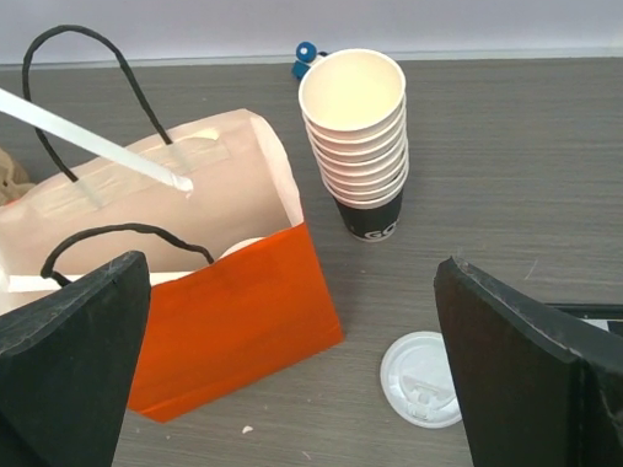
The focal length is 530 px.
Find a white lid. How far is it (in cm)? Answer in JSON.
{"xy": [414, 364], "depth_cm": 52.4}
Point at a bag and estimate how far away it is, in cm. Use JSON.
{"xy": [241, 309], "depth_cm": 39.6}
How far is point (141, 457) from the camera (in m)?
0.532
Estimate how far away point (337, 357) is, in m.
0.551
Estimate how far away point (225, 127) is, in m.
0.400
